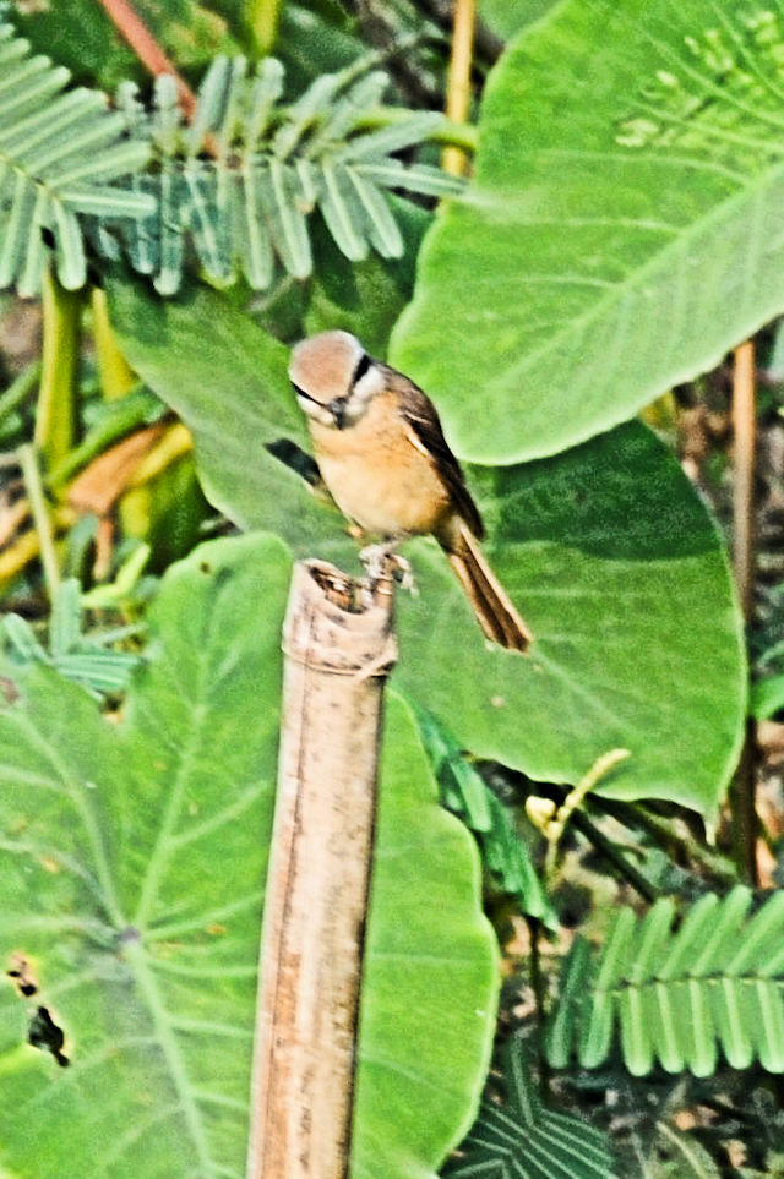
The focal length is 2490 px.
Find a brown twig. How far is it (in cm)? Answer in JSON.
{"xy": [745, 594], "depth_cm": 127.6}
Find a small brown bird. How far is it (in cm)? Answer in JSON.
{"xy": [397, 467], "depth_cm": 110.4}
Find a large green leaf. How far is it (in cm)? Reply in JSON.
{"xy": [553, 557], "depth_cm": 119.3}
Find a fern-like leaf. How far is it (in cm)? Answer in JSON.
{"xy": [272, 173], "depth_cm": 114.7}
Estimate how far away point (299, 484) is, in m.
1.19
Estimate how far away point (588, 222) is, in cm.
111.7
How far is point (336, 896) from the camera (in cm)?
80.9
